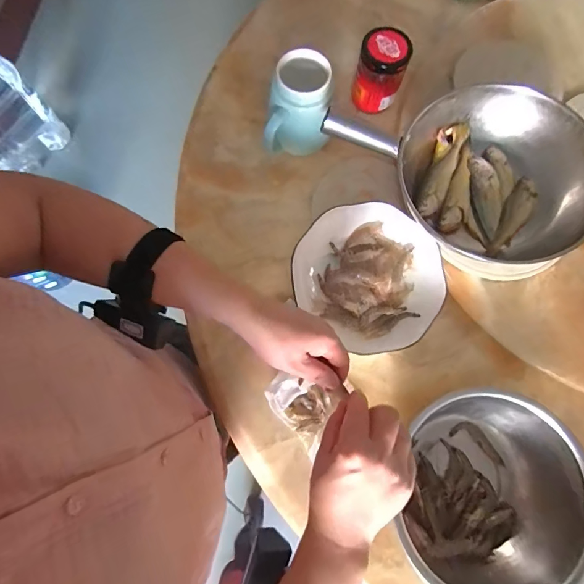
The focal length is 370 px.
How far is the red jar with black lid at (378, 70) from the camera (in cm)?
52.7
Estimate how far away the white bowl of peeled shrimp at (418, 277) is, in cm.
48.9
